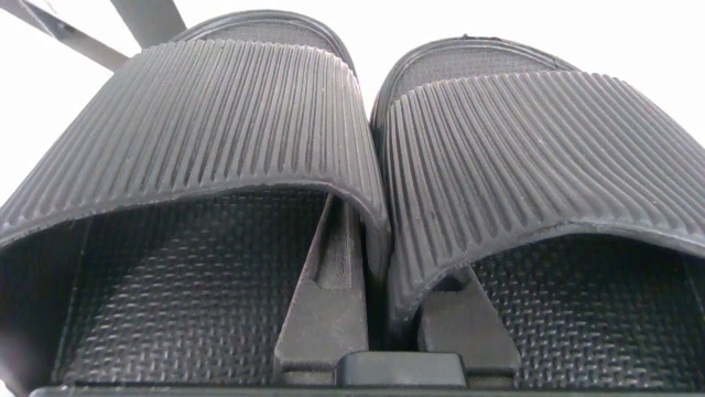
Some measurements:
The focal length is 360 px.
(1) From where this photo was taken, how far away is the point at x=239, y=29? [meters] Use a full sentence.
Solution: Seen from the camera, the point at x=239, y=29 lies at a depth of 0.13 m.
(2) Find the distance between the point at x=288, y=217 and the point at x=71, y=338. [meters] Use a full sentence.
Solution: The point at x=288, y=217 and the point at x=71, y=338 are 0.06 m apart.
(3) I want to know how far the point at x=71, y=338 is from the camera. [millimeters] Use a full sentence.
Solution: Seen from the camera, the point at x=71, y=338 lies at a depth of 88 mm.
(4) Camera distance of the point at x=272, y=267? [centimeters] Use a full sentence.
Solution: From the viewpoint of this photo, the point at x=272, y=267 is 10 cm away.
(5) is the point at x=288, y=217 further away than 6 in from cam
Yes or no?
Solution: No.
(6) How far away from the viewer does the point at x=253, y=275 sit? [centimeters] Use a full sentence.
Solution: The point at x=253, y=275 is at a depth of 10 cm.
